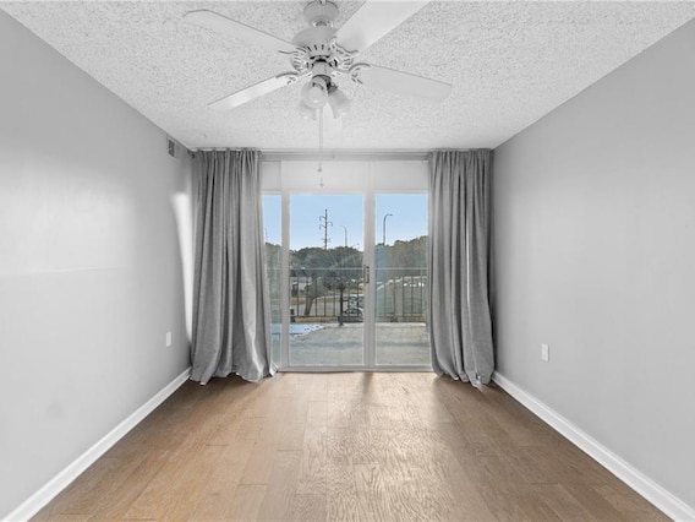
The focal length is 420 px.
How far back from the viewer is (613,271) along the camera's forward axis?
97.5 inches

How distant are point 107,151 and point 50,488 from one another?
1947 mm

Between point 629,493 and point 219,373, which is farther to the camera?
point 219,373

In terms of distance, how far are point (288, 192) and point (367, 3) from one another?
3.02m

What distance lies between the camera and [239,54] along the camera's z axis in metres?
2.26

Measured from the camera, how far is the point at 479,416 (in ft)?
10.6

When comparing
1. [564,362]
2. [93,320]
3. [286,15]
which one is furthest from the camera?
[564,362]

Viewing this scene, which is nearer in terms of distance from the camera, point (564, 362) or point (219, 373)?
point (564, 362)

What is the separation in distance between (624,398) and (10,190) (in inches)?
130

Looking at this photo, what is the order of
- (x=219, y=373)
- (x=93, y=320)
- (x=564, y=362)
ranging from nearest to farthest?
1. (x=93, y=320)
2. (x=564, y=362)
3. (x=219, y=373)

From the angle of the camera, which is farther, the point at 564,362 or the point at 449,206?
the point at 449,206

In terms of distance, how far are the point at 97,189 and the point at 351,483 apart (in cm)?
229

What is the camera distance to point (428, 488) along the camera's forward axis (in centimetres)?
224

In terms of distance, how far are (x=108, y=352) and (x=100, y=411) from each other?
1.17ft

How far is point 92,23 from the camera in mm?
1964

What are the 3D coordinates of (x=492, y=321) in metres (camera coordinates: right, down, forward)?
(1.43, 0.60, 4.19)

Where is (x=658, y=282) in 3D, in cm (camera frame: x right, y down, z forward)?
(157, 11, 214)

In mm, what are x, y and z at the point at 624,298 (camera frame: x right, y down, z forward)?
(1558, 210, 2388)

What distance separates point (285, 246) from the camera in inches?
172

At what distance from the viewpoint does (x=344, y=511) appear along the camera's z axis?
204cm

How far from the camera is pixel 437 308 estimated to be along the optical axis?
4191 mm

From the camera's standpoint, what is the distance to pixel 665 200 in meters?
2.10

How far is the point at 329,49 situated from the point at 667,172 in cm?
173
